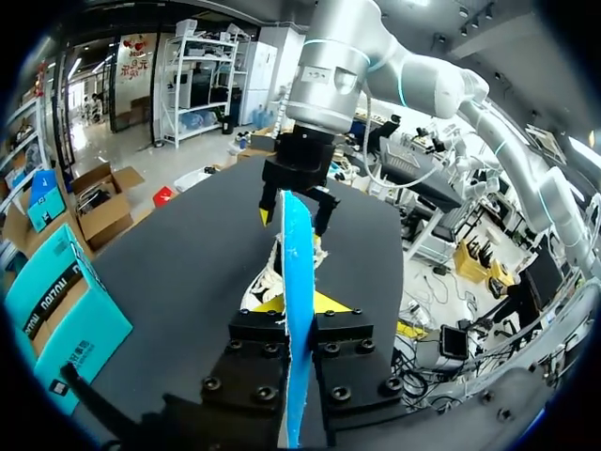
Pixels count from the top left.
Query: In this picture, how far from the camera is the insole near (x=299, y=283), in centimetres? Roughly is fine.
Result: 8 centimetres
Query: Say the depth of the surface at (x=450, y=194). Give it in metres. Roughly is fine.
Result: 1.19 metres
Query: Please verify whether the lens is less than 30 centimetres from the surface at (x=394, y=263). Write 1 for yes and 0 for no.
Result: 0
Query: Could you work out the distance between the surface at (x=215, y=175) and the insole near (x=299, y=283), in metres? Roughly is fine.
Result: 0.68 metres
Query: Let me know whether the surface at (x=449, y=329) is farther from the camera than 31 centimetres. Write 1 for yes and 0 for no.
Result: 1
